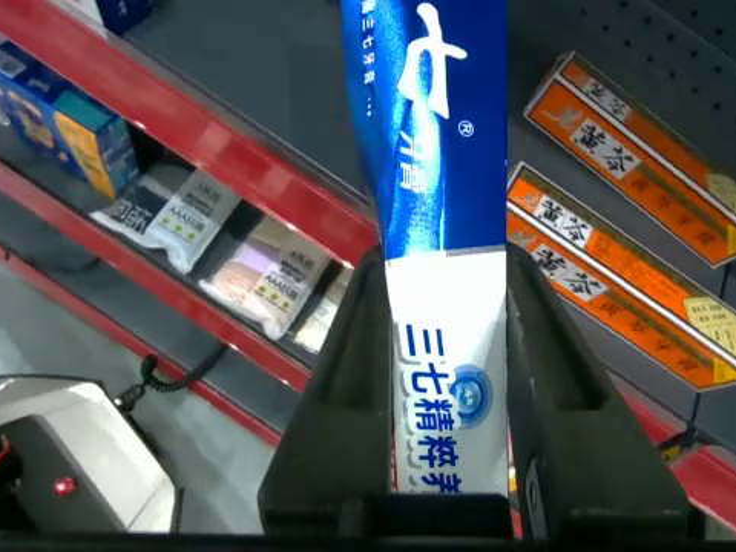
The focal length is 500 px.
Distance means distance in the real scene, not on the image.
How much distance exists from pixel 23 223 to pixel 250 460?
69.7 cm

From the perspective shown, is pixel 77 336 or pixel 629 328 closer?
pixel 629 328

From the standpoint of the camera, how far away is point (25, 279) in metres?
1.137

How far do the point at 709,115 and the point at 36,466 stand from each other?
1064 millimetres

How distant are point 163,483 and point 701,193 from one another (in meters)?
0.892

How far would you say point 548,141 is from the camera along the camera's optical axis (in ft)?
1.255

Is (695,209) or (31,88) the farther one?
(31,88)

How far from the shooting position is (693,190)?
1.106 ft

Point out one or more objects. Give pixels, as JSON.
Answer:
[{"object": "box", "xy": [434, 169]}]

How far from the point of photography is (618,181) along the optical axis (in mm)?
366

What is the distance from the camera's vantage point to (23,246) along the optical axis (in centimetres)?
107.6

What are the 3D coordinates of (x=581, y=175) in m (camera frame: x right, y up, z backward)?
(0.166, 0.078, -0.373)

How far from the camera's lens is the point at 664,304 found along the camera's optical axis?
28.7cm

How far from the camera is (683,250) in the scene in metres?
0.367

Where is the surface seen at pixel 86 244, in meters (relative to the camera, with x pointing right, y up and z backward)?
(-0.398, 0.045, -0.728)

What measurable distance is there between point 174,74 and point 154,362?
33.12 inches

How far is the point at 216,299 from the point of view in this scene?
2.299 ft
